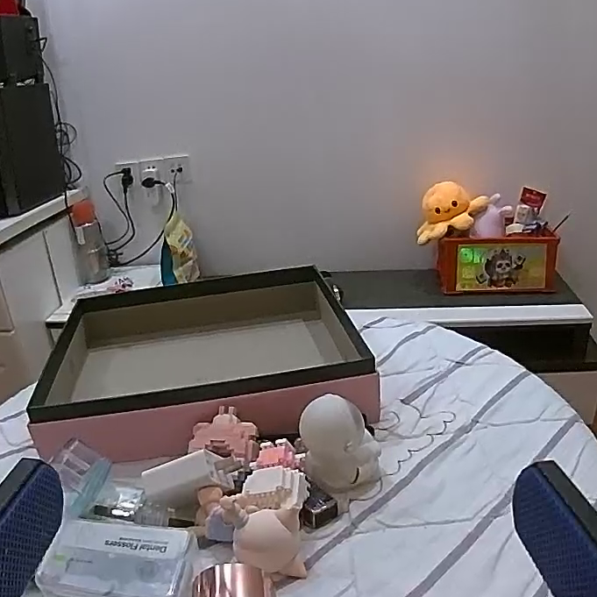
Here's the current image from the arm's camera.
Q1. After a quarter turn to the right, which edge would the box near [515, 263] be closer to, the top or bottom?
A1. bottom

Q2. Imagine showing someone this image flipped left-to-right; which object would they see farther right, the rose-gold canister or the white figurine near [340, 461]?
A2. the rose-gold canister

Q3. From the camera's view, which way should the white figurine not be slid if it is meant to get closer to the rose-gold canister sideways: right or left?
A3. right

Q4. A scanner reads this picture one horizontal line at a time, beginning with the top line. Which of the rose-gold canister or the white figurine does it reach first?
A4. the white figurine

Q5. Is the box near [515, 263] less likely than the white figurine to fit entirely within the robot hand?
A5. yes

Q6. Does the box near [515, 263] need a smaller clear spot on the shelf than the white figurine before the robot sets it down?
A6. no

